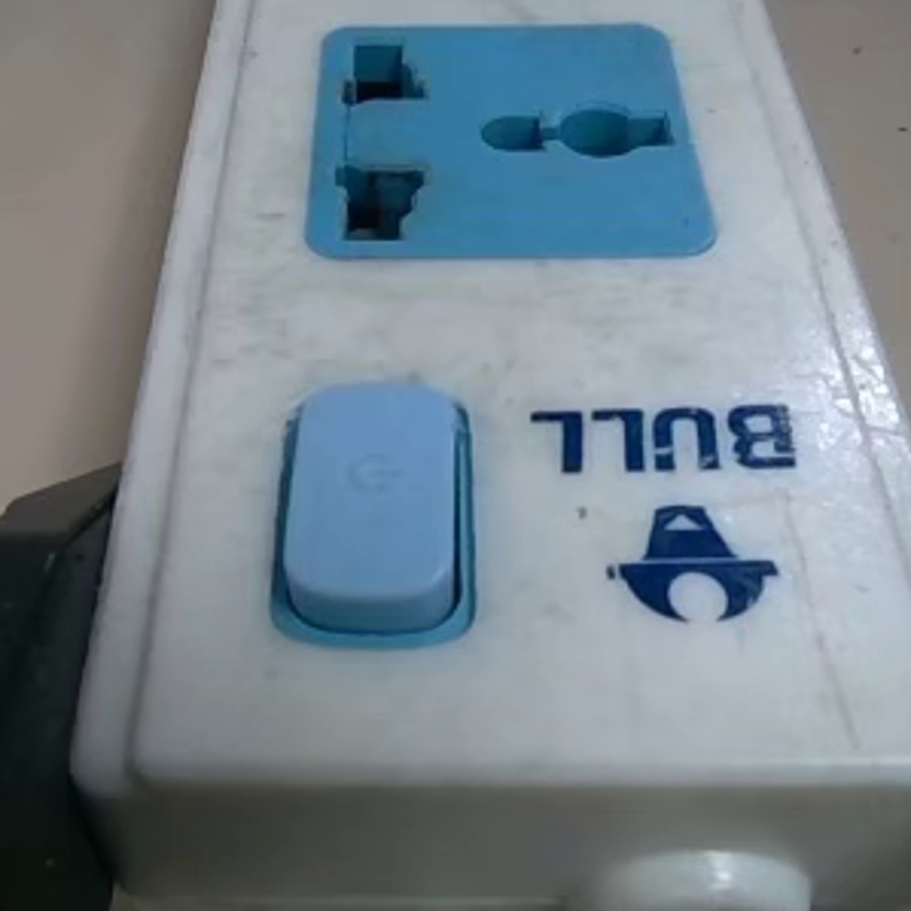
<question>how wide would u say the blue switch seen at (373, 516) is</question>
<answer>~1.1 centimeters</answer>
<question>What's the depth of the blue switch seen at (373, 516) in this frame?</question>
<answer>~7.5 centimeters</answer>
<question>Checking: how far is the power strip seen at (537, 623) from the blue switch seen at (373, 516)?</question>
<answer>~1.2 centimeters</answer>
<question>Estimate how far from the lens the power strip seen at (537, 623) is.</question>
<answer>~7.4 centimeters</answer>
